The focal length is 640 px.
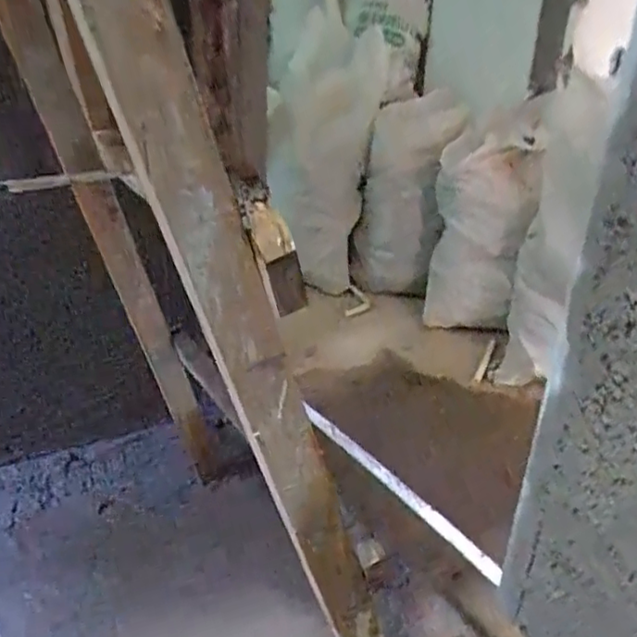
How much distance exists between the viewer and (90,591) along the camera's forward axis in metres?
1.042

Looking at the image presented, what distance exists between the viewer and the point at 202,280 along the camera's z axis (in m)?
0.434

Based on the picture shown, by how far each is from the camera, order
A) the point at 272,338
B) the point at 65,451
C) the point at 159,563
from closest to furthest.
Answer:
1. the point at 272,338
2. the point at 159,563
3. the point at 65,451

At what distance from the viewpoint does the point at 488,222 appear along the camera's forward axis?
1.489m

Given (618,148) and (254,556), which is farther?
(254,556)

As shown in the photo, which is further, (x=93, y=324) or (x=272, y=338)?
(x=93, y=324)

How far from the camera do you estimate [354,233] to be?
1892 mm

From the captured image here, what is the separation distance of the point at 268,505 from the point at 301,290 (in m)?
0.804

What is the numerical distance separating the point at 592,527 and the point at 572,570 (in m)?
0.059

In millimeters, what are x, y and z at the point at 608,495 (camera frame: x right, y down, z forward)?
(223, 136, 489)

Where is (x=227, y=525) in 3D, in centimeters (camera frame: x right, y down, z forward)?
(-16.9, 38.4, 117.8)

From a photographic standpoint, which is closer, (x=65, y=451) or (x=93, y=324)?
(x=93, y=324)

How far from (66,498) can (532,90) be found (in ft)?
4.779

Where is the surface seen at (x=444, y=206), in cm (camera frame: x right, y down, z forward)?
(31.1, -27.7, 156.3)

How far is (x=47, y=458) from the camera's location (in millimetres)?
1213

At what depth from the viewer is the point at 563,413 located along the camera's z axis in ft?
1.684

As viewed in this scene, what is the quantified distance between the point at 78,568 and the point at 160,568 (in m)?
0.136

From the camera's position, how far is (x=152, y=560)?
1116mm

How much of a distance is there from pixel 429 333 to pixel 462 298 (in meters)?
0.124

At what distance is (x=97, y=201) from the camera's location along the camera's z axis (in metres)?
0.874

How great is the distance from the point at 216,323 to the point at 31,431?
0.893 metres

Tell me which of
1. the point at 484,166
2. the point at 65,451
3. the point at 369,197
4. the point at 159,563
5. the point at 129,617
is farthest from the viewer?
the point at 369,197

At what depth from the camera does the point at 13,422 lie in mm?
1177
